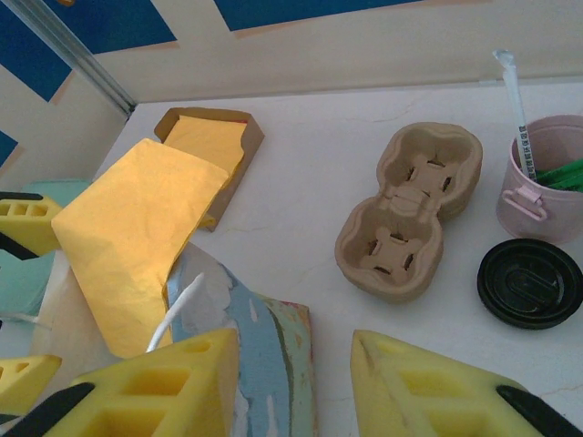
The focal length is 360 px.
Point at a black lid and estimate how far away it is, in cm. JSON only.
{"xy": [529, 281], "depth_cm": 37.1}
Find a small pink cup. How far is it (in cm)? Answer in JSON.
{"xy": [537, 211], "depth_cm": 34.9}
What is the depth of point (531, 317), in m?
0.347
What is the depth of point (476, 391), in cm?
6.2
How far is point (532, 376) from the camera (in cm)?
35.3
